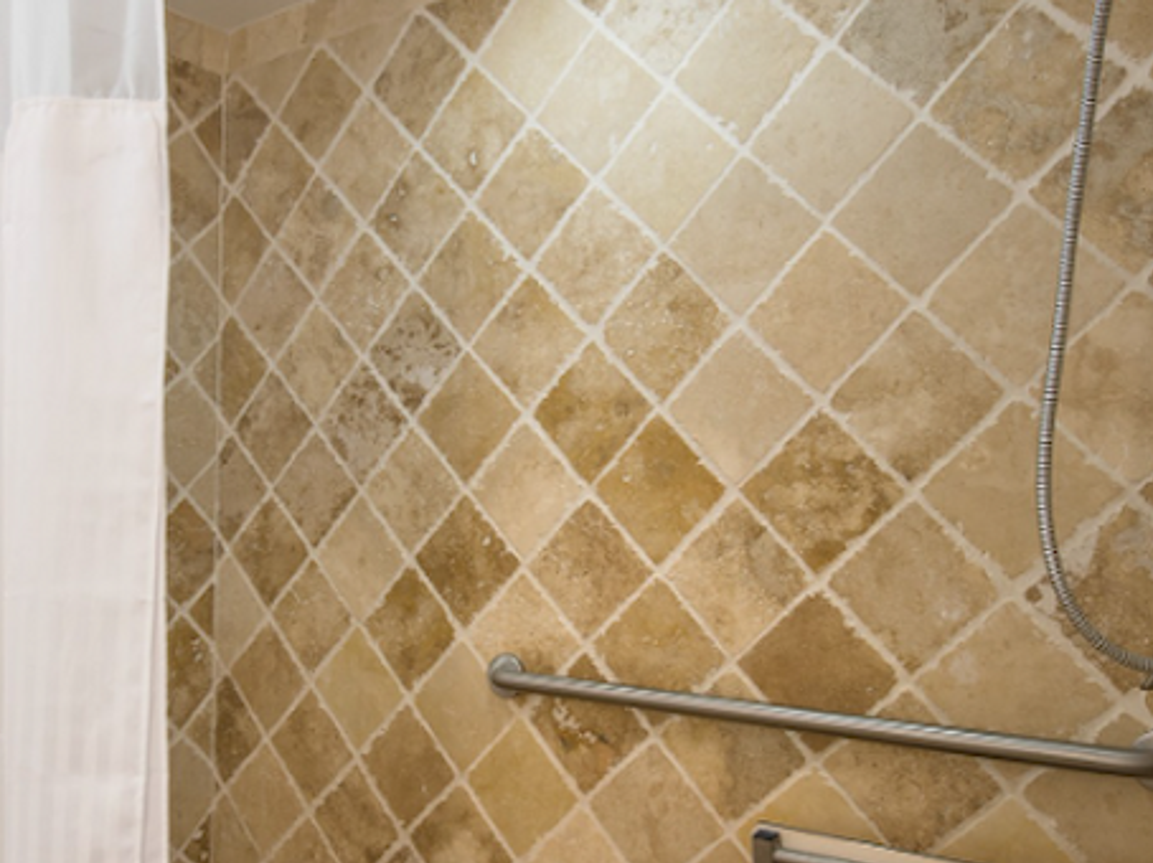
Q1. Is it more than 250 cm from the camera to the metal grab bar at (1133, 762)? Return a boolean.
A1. false

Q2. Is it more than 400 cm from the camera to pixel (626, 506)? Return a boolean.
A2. false

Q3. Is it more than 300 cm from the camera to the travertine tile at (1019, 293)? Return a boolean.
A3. false

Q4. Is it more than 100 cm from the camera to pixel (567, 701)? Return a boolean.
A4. true

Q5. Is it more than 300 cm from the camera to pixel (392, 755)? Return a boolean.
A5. false

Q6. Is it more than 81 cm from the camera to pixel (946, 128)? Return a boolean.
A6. true

